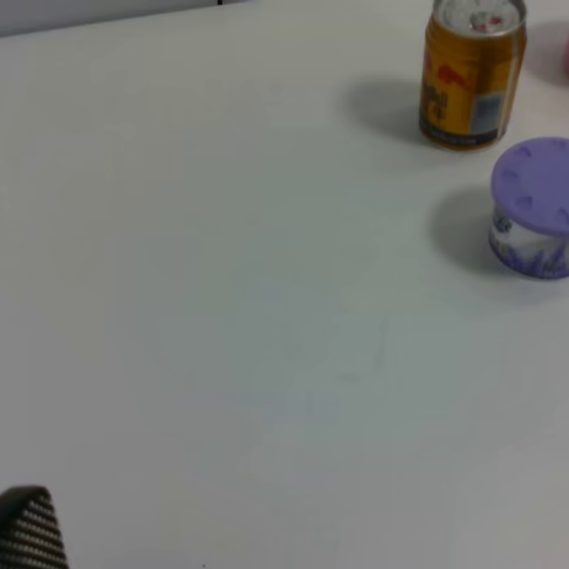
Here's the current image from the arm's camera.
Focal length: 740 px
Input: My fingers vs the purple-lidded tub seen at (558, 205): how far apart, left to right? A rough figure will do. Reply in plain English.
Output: To be in line with the purple-lidded tub seen at (558, 205), the fingertips should slide 121 millimetres to the right.
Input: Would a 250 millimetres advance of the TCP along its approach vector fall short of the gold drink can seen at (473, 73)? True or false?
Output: true
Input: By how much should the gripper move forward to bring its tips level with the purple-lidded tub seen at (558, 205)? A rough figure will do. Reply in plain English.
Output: The purple-lidded tub seen at (558, 205) lies ahead of the gripper tips, along the gripper axis, by 318 millimetres.
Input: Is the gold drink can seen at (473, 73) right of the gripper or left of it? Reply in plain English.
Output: For alignment with the gold drink can seen at (473, 73), the direction of travel is right.
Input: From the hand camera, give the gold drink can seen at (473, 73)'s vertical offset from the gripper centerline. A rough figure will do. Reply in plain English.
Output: The gripper's vertical error to the gold drink can seen at (473, 73), expressed in its own frame, is 21 millimetres up.
